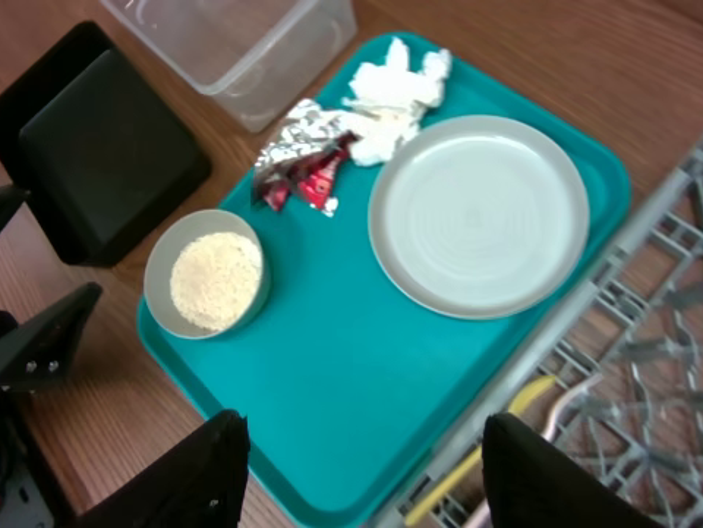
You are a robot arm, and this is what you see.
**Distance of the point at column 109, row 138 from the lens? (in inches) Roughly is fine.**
22in

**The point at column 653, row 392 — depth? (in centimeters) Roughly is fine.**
35cm

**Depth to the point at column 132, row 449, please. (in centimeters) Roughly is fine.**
46cm

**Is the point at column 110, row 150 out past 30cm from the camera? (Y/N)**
Y

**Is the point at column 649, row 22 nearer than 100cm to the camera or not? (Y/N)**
Y

